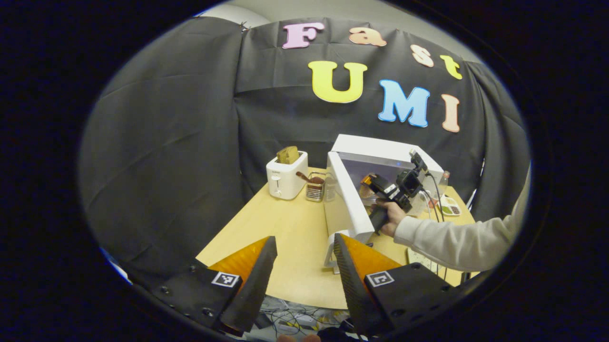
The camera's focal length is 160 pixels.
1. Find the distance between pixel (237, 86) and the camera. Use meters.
From the lens, pixel (237, 86) is about 0.768 m away.
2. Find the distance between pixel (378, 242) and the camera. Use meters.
From the lens, pixel (378, 242) is about 0.434 m away.
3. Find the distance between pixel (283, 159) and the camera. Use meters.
From the lens, pixel (283, 159) is about 0.664 m away.
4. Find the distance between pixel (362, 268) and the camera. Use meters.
From the lens, pixel (362, 268) is about 0.079 m away.
